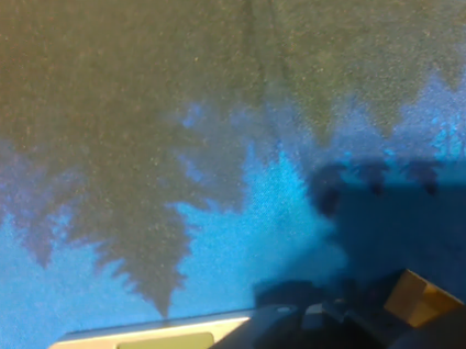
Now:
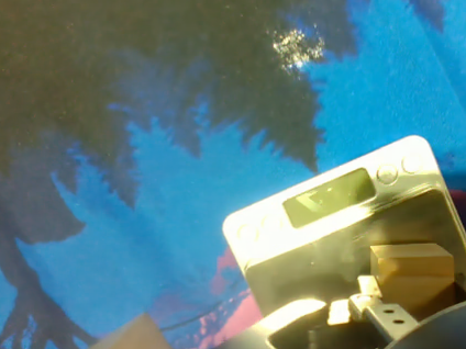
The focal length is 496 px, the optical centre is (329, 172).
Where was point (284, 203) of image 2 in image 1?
[118, 345]
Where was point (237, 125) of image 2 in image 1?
[96, 247]
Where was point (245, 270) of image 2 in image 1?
out of view
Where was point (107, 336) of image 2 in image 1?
out of view
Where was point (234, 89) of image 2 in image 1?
[103, 210]
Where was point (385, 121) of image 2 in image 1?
[250, 284]
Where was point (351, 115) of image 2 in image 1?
[217, 269]
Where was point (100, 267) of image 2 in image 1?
out of view
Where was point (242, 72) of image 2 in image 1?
[116, 196]
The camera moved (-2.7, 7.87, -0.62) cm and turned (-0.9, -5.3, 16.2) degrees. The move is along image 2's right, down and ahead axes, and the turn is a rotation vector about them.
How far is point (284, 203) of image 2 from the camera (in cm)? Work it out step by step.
Match in image 1: (118, 345)
Lens distortion: small
Without the rotation = (118, 345) rotated by (0.9, 5.3, -16.2) degrees = (224, 375)
Shift in y = 375 - 203 = 172 px
Pixels from centre = 375 - 172 = 203 px
Depth = (focal length * move down - pixels from centre * move ahead) / shift = (496 * 7.87 - 203 * (-0.62)) / 172 = (3903.52 - (-125.86)) / 172 = 4029.38 / 172 = 23.4 cm
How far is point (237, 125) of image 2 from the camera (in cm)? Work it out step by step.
Match in image 1: (96, 247)
Lens distortion: small
Without the rotation = (96, 247) rotated by (0.9, 5.3, -16.2) degrees = (177, 290)
Shift in y = 290 - 125 = 165 px
Pixels from centre = 290 - 172 = 118 px
Depth = (focal length * move down - pixels from centre * move ahead) / shift = (496 * 7.87 - 118 * (-0.62)) / 165 = (3903.52 - (-73.16)) / 165 = 3976.68 / 165 = 24.1 cm
